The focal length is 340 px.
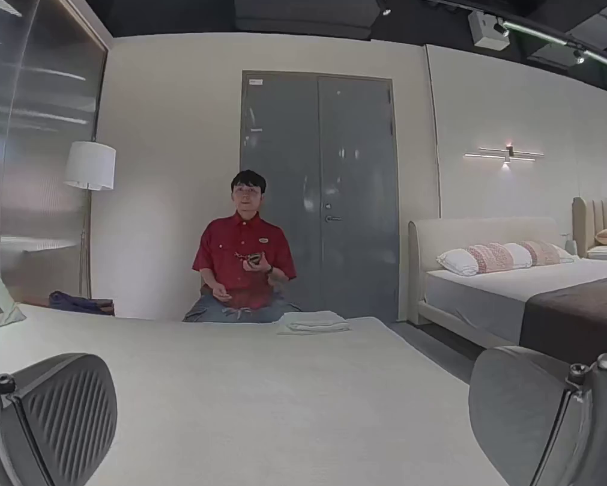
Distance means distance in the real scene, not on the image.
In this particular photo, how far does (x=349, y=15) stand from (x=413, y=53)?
858 mm

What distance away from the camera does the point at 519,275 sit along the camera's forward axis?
222.4 cm

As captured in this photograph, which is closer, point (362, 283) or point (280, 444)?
point (280, 444)

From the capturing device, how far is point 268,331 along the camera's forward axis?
1.242 metres

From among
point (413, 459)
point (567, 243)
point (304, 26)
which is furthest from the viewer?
point (567, 243)

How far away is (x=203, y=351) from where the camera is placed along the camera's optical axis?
101.0 cm

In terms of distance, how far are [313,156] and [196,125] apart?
1087 millimetres

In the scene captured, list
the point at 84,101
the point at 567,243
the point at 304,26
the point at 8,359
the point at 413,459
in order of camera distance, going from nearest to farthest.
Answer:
the point at 413,459 < the point at 8,359 < the point at 84,101 < the point at 304,26 < the point at 567,243

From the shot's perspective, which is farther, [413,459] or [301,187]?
[301,187]

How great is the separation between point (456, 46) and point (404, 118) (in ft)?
3.857

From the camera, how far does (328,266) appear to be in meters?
3.019

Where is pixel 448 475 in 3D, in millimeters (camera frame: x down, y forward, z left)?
(373, 435, -227)

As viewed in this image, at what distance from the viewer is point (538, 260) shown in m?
2.597

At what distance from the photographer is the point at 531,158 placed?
320.5 centimetres

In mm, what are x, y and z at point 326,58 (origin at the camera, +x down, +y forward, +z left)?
(-1748, 2931, -233)

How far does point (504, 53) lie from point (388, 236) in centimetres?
270.5

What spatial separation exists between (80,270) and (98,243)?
309 millimetres

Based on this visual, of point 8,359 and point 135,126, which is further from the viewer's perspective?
point 135,126

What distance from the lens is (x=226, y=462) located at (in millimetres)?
486

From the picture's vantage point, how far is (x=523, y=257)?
259.6 cm

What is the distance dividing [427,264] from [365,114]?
4.860 feet

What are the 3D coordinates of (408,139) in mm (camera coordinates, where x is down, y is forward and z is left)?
(-963, 3054, -1012)

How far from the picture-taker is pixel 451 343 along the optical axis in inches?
95.84
